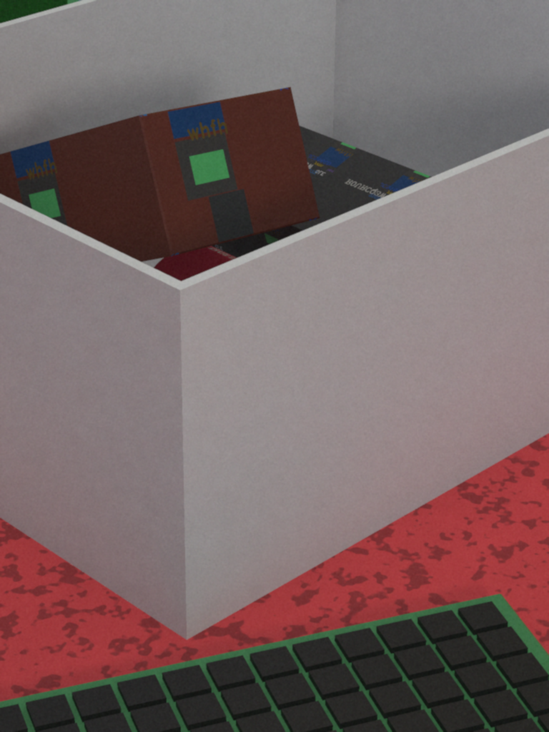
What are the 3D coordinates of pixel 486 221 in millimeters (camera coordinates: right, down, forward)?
(97, -66, 881)

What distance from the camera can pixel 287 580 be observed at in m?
0.871

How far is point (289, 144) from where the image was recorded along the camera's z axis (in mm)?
933

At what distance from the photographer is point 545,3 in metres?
1.079

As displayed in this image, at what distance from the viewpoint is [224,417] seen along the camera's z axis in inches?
31.41

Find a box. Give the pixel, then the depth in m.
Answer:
(172, 176), 0.882 m

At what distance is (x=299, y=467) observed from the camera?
0.847m

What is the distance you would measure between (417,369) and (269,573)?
0.117 m

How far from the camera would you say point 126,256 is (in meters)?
0.777

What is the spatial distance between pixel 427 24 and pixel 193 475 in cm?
44.9

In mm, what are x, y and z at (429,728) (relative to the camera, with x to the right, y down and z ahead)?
(61, 143, 757)

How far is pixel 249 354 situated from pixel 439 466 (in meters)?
0.168

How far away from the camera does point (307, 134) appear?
1089mm

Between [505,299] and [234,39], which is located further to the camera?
[234,39]

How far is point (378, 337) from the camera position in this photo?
85.4cm

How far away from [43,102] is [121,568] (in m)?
0.317

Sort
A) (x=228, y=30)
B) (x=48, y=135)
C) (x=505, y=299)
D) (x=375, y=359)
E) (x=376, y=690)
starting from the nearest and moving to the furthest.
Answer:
1. (x=376, y=690)
2. (x=375, y=359)
3. (x=505, y=299)
4. (x=48, y=135)
5. (x=228, y=30)

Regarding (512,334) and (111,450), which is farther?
(512,334)
